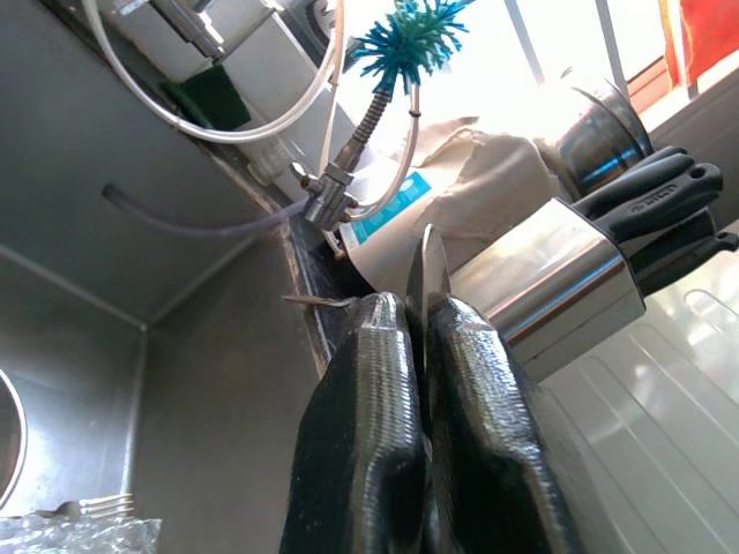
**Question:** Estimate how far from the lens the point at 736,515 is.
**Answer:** about 19.0 inches

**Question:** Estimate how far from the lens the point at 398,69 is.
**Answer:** about 13.4 inches

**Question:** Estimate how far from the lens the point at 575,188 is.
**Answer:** about 20.3 inches

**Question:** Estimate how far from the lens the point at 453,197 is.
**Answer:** about 18.5 inches

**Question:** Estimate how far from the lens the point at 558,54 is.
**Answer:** about 23.5 inches

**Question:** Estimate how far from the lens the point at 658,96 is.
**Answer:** about 26.1 inches

